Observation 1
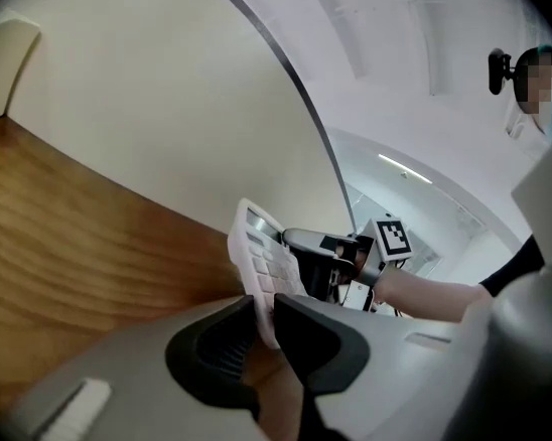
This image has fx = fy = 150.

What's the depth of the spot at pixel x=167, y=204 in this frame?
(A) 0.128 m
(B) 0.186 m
B

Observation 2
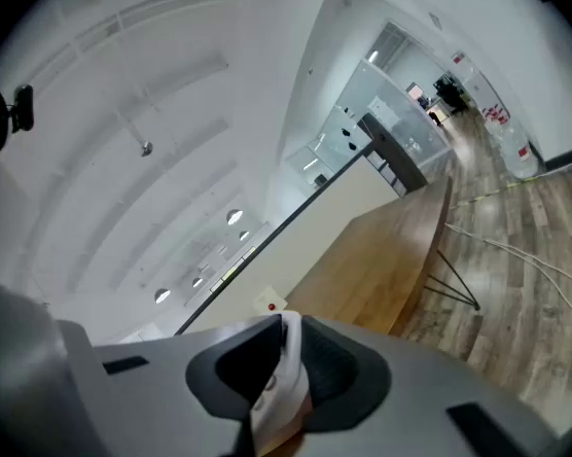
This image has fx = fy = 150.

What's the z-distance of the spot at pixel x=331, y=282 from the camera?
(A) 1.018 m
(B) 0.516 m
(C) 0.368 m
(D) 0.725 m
B

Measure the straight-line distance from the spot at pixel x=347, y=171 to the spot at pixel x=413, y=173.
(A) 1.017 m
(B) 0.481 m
A

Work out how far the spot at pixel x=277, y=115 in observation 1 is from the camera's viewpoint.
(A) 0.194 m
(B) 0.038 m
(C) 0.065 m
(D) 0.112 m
A

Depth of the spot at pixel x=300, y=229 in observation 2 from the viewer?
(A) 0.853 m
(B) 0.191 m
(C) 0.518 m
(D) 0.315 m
A

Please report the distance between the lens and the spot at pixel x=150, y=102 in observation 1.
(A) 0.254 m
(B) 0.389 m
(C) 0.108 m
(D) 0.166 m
C

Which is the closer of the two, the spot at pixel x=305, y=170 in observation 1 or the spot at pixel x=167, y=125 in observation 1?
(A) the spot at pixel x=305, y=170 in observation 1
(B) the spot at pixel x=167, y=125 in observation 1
B

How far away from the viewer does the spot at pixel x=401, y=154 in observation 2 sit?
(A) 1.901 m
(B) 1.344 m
B

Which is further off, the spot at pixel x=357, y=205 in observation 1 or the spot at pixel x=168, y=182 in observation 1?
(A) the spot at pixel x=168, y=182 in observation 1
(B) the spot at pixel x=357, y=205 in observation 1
B

